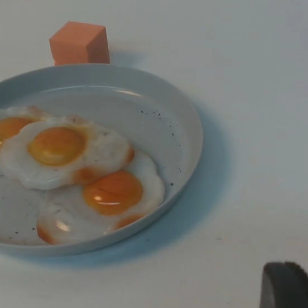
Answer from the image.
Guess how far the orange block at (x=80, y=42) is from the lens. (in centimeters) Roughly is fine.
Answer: 40
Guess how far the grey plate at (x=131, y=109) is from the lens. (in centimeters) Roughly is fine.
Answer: 38
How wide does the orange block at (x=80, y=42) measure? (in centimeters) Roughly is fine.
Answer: 5
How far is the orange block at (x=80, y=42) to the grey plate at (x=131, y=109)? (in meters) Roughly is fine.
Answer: 0.07
